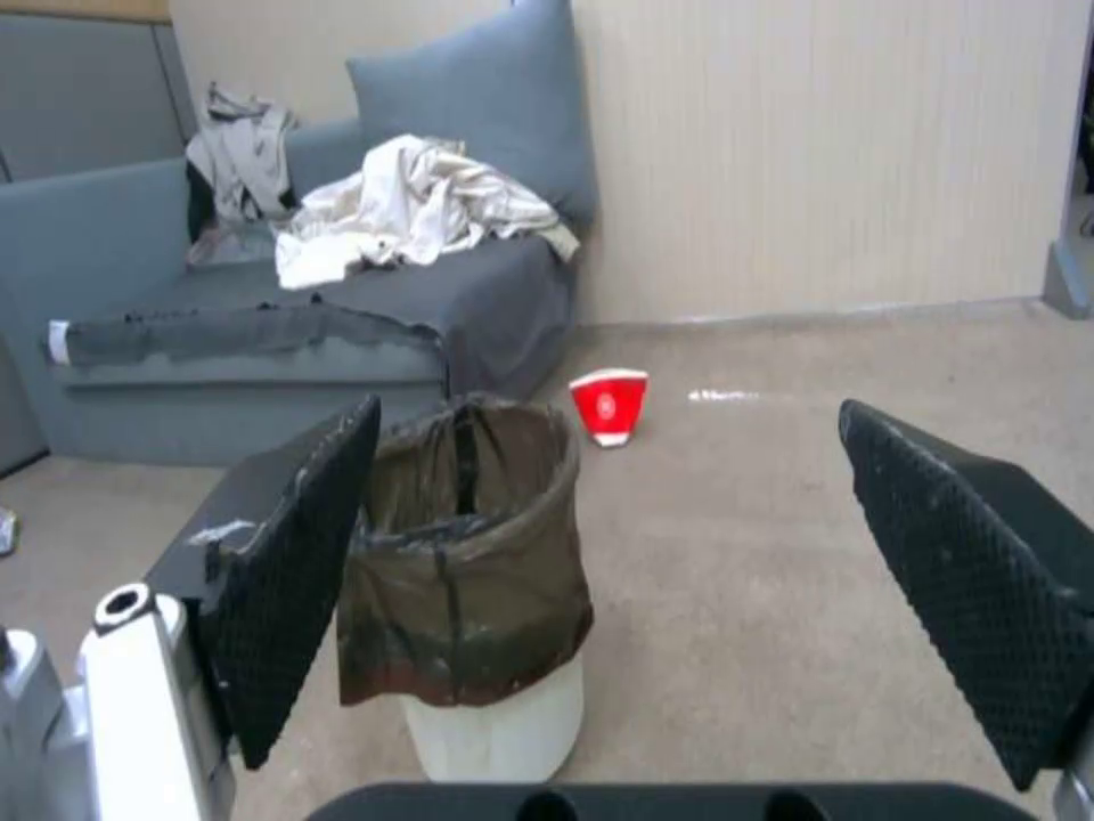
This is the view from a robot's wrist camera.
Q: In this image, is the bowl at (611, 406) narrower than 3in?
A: nope
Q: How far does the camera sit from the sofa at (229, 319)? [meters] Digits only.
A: 1.15
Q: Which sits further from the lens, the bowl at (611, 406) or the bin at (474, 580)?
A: bowl
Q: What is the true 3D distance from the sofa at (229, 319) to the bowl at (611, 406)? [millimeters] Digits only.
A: 798
